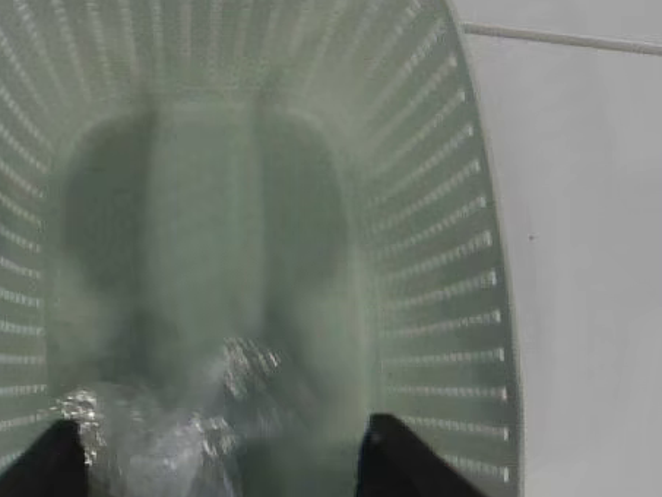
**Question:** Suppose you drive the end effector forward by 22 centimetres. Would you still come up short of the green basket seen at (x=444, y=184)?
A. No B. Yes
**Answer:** A.

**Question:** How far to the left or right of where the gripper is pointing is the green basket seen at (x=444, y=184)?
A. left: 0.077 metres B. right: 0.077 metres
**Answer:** B.

